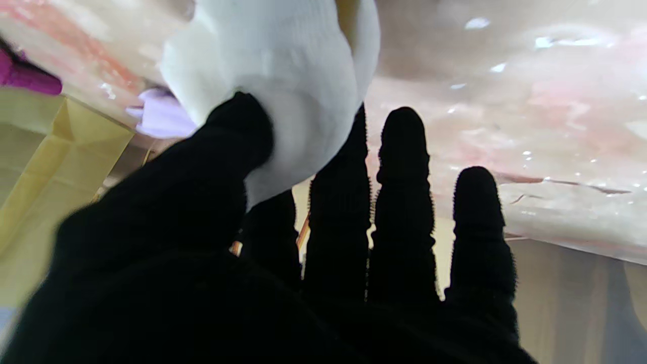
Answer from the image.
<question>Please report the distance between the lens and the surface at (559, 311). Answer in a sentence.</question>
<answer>It's about 33.6 centimetres away.</answer>
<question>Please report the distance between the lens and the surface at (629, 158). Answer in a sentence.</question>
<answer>It's about 14.5 centimetres away.</answer>
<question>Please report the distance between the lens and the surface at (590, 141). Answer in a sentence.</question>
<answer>It's about 14.0 centimetres away.</answer>
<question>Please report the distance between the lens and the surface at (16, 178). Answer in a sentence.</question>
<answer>It's about 32.8 centimetres away.</answer>
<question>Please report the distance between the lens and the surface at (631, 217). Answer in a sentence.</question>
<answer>It's about 21.8 centimetres away.</answer>
